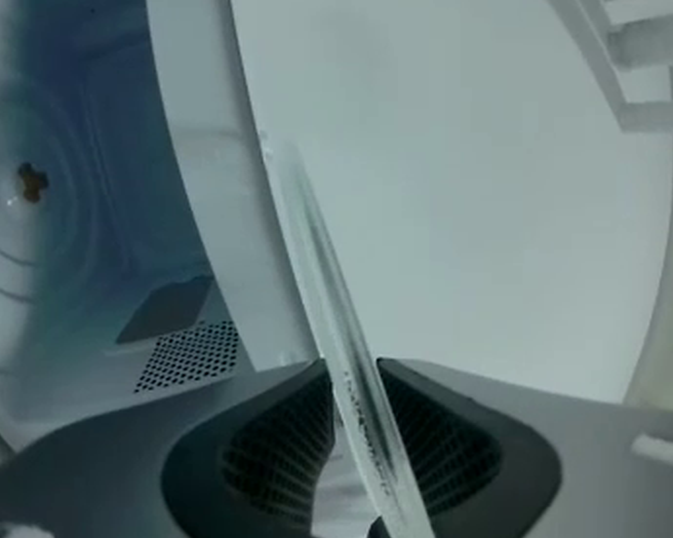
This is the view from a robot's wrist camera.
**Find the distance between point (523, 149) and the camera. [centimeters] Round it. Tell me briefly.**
About 48 centimetres from the camera.

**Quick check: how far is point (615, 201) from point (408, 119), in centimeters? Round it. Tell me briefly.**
About 73 centimetres.

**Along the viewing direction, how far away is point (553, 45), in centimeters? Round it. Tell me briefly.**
The depth is 43 centimetres.

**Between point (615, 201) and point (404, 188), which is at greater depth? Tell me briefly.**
The farther one is point (615, 201).

